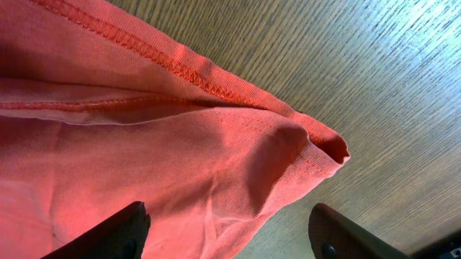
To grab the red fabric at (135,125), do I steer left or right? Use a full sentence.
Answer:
In the photo, the red fabric at (135,125) is found to the left of the gripper.
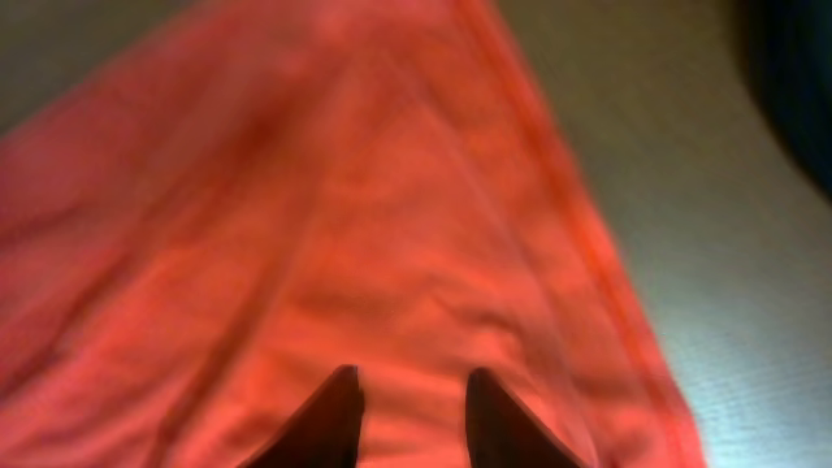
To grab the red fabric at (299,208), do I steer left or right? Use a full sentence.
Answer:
In the photo, the red fabric at (299,208) is found to the left of the gripper.
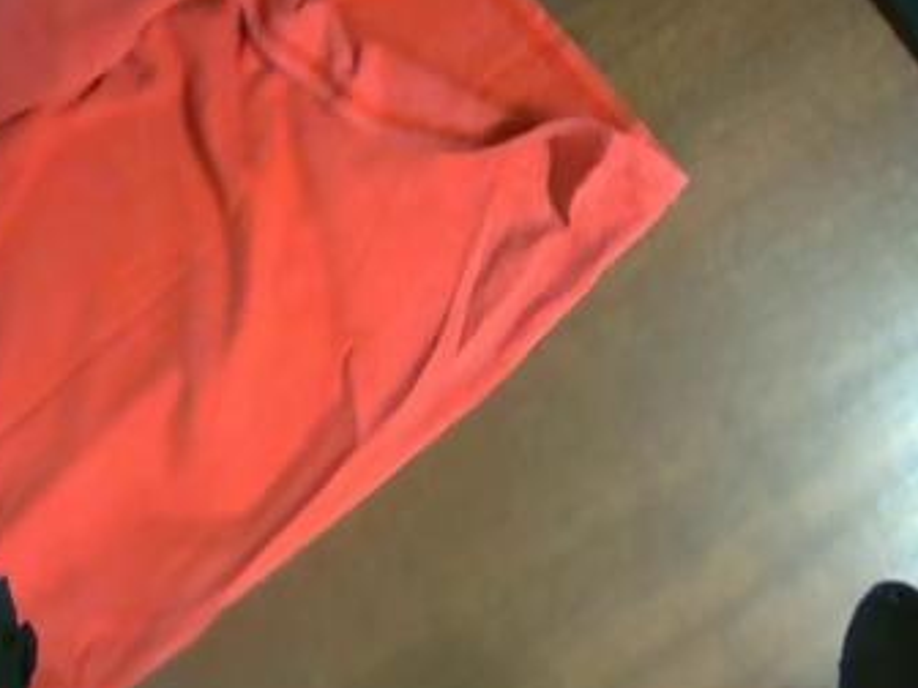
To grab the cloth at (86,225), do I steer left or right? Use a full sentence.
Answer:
In the photo, the cloth at (86,225) is found to the left of the gripper.
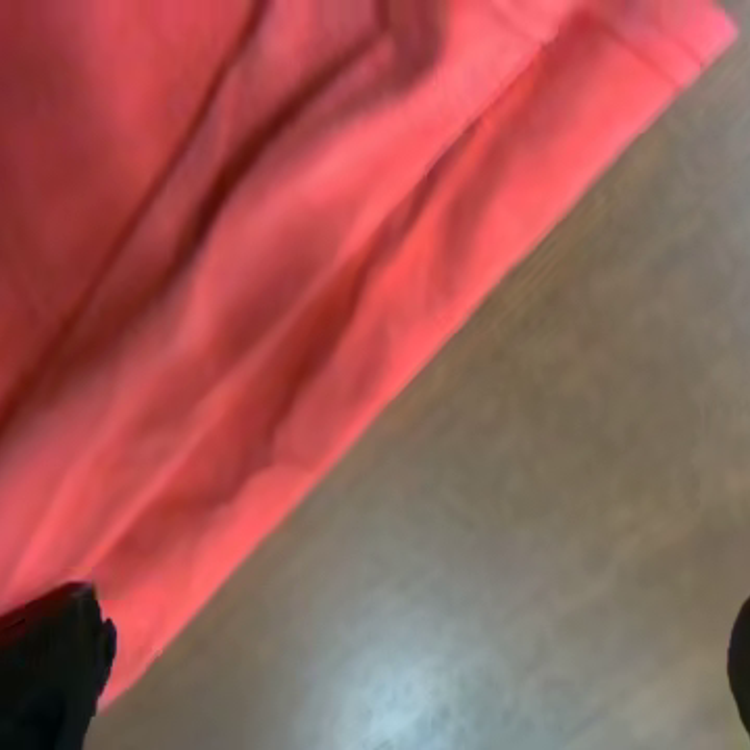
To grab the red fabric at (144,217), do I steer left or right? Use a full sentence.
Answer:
In the photo, the red fabric at (144,217) is found to the left of the gripper.
